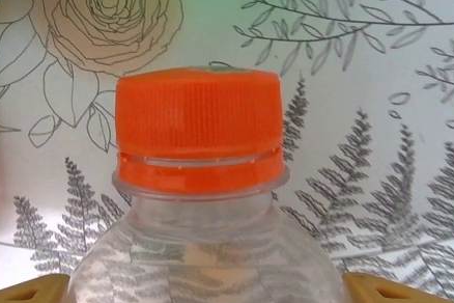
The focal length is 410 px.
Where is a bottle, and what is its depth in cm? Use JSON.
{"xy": [206, 296], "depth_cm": 6.7}
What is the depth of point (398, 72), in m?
0.106
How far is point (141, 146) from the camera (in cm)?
7.1
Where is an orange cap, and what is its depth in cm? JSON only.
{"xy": [199, 130], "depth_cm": 6.8}
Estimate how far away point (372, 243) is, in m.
0.115
